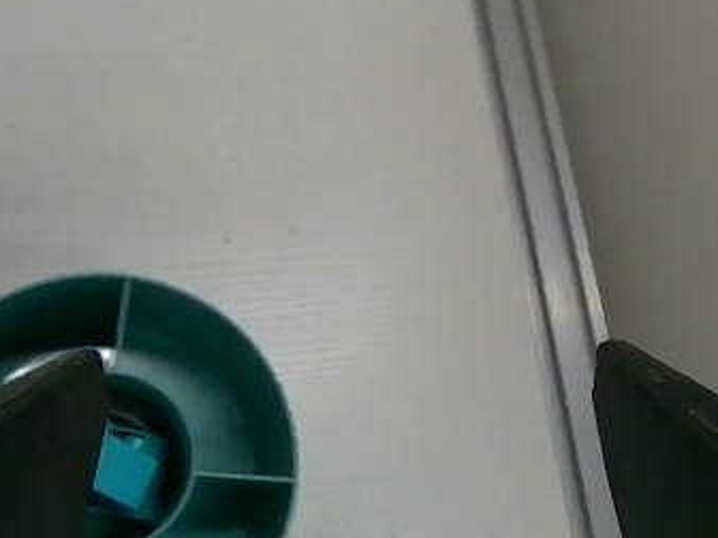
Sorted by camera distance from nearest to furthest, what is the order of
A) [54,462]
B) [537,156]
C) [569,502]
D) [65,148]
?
[54,462] → [65,148] → [569,502] → [537,156]

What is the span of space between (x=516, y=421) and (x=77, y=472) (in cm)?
37.2

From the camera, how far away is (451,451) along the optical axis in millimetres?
460

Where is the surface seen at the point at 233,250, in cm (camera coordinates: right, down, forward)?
(-6.7, -1.0, 45.4)

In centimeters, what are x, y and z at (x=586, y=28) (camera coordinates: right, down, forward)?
(15.6, -16.5, 57.2)

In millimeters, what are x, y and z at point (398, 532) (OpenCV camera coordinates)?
(21, 136, 437)

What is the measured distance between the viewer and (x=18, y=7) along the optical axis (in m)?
0.454

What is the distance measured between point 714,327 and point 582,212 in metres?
0.126

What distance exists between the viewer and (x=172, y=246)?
1.453 feet

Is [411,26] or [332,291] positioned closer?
[332,291]

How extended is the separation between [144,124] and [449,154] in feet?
0.599

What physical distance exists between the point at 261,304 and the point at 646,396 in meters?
0.343

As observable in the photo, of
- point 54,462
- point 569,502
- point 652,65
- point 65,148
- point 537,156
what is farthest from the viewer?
point 537,156

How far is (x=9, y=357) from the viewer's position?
0.376 meters

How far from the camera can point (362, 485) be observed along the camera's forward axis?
0.438 metres

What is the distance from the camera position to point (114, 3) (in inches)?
18.65

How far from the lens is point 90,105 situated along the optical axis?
45.1 centimetres

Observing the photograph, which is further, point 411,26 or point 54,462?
point 411,26

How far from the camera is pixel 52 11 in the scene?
46.0cm

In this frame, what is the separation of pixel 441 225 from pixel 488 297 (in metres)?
0.051

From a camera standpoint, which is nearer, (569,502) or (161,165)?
(161,165)

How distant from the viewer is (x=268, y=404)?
35.7 centimetres

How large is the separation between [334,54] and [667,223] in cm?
22.8
